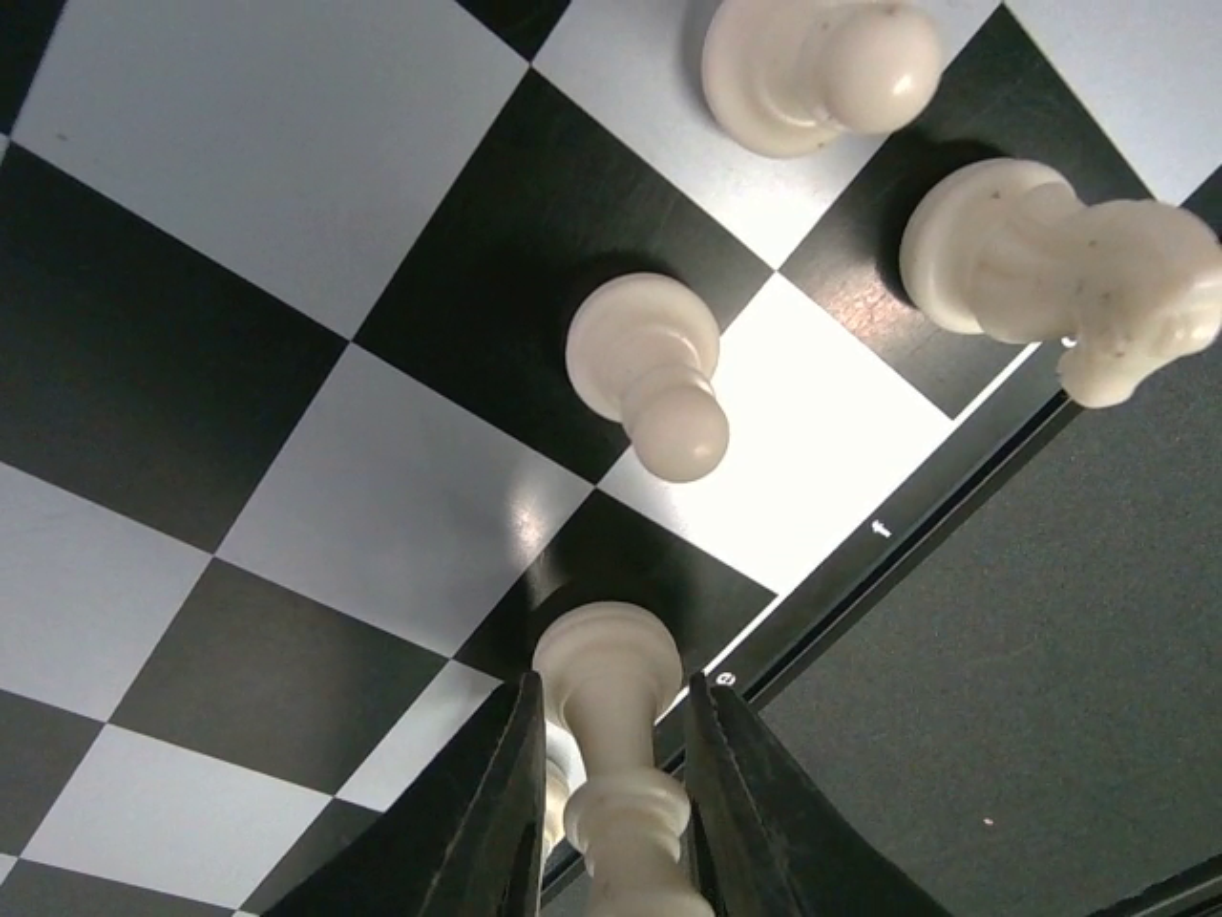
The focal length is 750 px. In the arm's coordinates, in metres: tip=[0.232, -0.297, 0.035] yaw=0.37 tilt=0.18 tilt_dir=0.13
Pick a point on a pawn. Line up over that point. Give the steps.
Pawn: at (799, 75)
Spot straight below the gripper: (608, 671)
Offset right in the image ≈ 0.013 m
Offset up in the image ≈ 0.074 m
Image right, in the arm's axes = (cos(yaw), sin(yaw)) = (cos(0.37), sin(0.37)) = (0.932, 0.362)
Image up, in the arm's axes = (-sin(yaw), cos(yaw)) = (-0.362, 0.932)
Move = offset right × image right + offset up × image up = 0.013 × (0.932, 0.362) + 0.074 × (-0.362, 0.932) = (-0.015, 0.074) m
Goal = tip + move = (0.232, -0.297) + (-0.015, 0.074) = (0.217, -0.223) m
Distance to move = √((-0.015)² + 0.074²) = 0.076 m
Lined up already (within 0.02 m)? 0.076 ≥ 0.02, so no
